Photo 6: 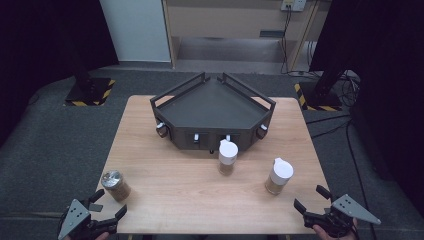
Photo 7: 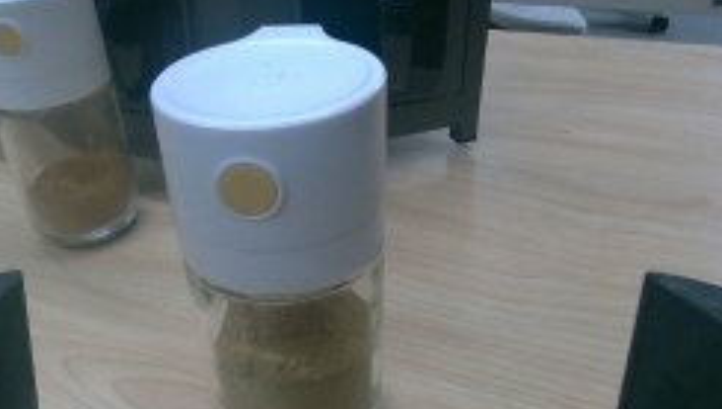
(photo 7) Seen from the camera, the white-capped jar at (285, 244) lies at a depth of 16.6 centimetres.
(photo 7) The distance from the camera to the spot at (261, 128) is 15.0 centimetres.
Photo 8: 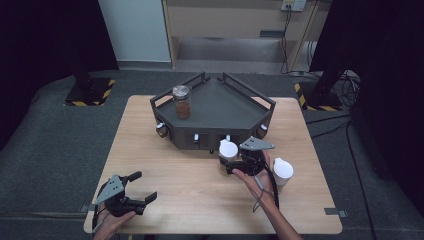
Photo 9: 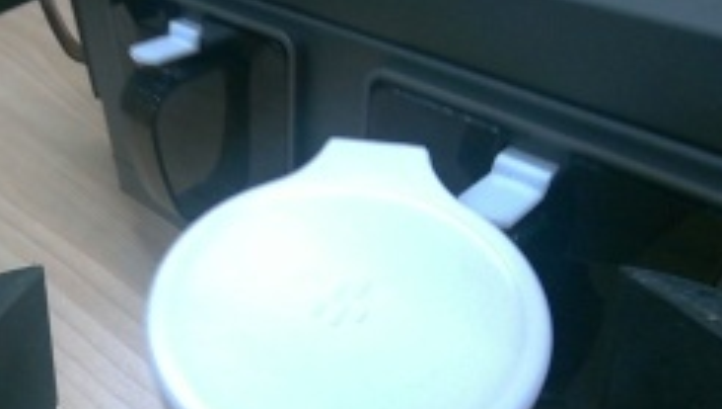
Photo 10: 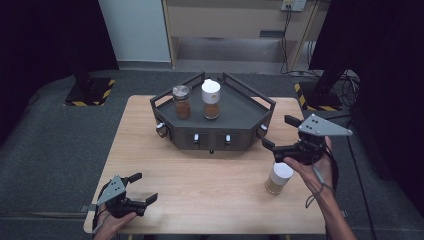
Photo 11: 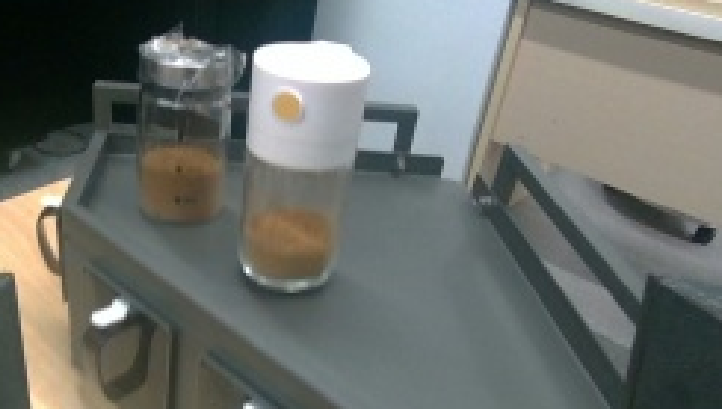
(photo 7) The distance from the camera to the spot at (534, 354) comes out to 27.2 centimetres.
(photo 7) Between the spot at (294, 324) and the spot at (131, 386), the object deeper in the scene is the spot at (131, 386).
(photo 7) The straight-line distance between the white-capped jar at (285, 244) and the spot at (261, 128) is 3.2 centimetres.
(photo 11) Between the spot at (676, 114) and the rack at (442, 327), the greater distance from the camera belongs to the spot at (676, 114).
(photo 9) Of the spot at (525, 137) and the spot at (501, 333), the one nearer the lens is the spot at (501, 333).
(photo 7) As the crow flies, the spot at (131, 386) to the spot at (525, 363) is 16.1 centimetres.
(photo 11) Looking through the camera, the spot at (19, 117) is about 178.4 centimetres away.
